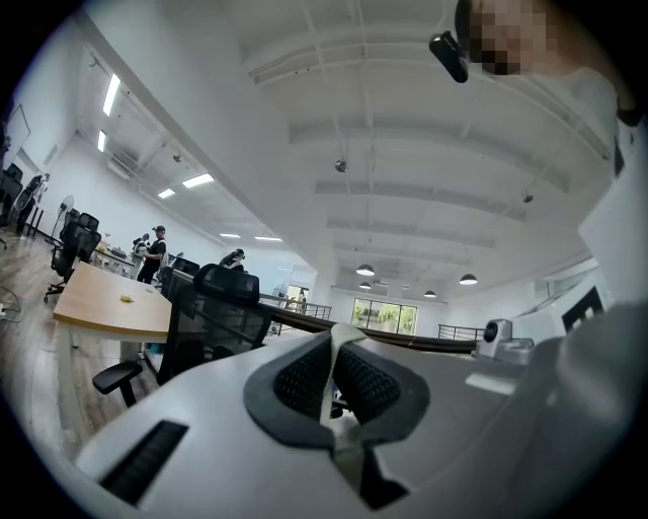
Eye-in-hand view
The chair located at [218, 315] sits 2 feet from the camera.
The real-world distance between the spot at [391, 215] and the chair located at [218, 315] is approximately 14 feet.
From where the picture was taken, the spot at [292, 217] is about 10 feet away.
